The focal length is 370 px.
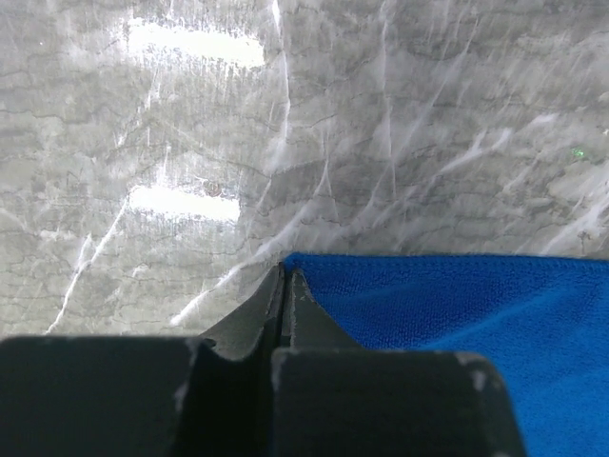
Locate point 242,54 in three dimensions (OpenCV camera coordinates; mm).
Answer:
(-20, -57, 120)

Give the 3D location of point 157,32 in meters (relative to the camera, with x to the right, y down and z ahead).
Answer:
(-0.046, -0.063, 0.117)

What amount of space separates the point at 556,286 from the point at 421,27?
115 mm

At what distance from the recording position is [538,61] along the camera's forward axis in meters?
0.120

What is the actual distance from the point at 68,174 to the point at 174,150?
0.137 ft

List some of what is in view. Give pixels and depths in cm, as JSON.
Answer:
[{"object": "blue towel", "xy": [457, 314], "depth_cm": 15.8}]

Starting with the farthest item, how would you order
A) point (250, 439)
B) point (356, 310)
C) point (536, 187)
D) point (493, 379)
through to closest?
point (356, 310), point (536, 187), point (250, 439), point (493, 379)

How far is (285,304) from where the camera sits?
10.6 centimetres

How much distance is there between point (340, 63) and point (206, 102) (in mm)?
46

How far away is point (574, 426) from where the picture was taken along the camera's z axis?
18.5cm

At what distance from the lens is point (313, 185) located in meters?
0.137

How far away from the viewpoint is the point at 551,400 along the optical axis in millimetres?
178

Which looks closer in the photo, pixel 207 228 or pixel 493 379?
pixel 493 379

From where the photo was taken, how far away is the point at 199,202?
14.0 centimetres

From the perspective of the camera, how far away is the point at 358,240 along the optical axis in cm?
14.6

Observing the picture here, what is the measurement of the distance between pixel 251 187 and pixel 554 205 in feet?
0.376

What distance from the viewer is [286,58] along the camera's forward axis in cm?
12.0

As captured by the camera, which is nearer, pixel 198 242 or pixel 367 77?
pixel 367 77
